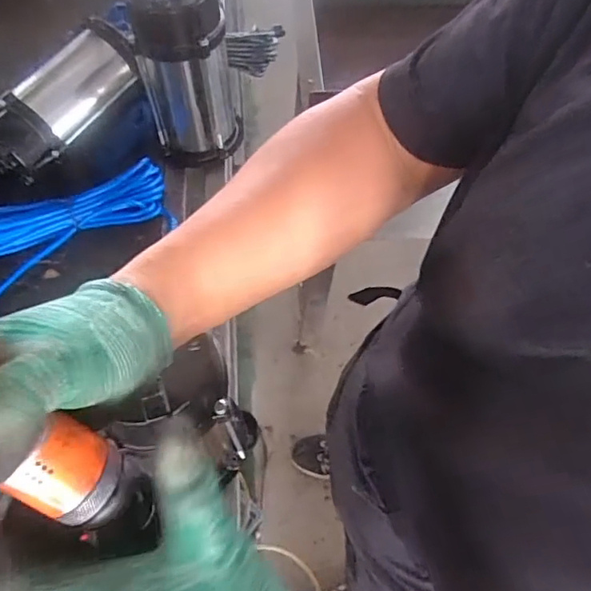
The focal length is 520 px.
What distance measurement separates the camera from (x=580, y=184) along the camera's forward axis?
21.8 cm

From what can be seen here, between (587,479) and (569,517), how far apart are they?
0.019m

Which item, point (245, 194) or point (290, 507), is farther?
point (290, 507)

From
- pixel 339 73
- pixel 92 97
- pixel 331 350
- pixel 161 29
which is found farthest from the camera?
pixel 331 350

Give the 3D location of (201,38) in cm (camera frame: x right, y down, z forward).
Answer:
(-12.4, -33.1, 66.4)

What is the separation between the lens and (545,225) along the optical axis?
0.231 meters

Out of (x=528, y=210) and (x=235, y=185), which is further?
(x=235, y=185)

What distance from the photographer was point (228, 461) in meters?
0.600

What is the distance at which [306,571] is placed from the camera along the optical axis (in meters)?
1.247

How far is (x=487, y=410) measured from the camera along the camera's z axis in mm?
267

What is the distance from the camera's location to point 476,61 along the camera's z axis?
0.290 metres

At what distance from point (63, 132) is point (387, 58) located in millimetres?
863

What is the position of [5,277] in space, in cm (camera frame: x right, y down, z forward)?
(-42.4, -2.7, 73.4)

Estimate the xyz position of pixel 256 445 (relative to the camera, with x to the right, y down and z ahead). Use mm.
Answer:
(-110, 402, 1405)

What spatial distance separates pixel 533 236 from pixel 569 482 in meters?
0.103

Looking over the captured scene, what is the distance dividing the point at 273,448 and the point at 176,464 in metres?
1.241

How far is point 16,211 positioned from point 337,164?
571mm

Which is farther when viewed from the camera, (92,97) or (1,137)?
(92,97)

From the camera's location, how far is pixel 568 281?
0.718 feet

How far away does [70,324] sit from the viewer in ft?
0.773

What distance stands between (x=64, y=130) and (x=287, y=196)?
0.576m

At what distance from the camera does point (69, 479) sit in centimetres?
22.6

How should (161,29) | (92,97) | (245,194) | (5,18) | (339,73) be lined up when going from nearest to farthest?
(245,194), (161,29), (92,97), (5,18), (339,73)
